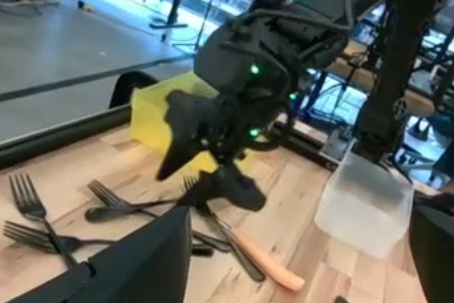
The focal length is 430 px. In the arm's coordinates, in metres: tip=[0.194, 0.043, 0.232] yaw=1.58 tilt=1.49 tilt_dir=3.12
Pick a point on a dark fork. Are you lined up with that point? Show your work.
Dark fork: at (25, 198)
Where the gripper would land if it went straight down: below the picture
Offset right in the picture: about -0.173 m
Offset up in the picture: about 0.287 m
Picture right, in the arm's axes = (cos(yaw), sin(yaw)) = (cos(1.58), sin(1.58)) = (-0.009, 1.000)
Picture up, in the arm's axes = (-sin(yaw), cos(yaw)) = (-1.000, -0.009)
Move = offset right * picture right + offset up * picture up = -0.173 * (-0.009, 1.000) + 0.287 * (-1.000, -0.009) = (-0.285, -0.176) m
New position = tip + move = (0.194, 0.043) + (-0.285, -0.176) = (-0.091, -0.133) m
Length of the move = sqrt((-0.285)^2 + (-0.176)^2) = 0.335 m
Lined up (within 0.02 m)? 0.335 >= 0.02, so no
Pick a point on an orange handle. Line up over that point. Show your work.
Orange handle: at (276, 271)
Where the gripper would land if it went straight down: below the picture
Offset right in the picture: about 0.102 m
Offset up in the picture: about 0.288 m
Picture right, in the arm's axes = (cos(yaw), sin(yaw)) = (cos(1.58), sin(1.58)) = (-0.009, 1.000)
Picture up, in the arm's axes = (-sin(yaw), cos(yaw)) = (-1.000, -0.009)
Move = offset right * picture right + offset up * picture up = 0.102 * (-0.009, 1.000) + 0.288 * (-1.000, -0.009) = (-0.289, 0.099) m
New position = tip + move = (0.194, 0.043) + (-0.289, 0.099) = (-0.095, 0.142) m
Length of the move = sqrt((-0.289)^2 + 0.099^2) = 0.305 m
Lined up before the move (within 0.02 m)? 0.305 >= 0.02, so no
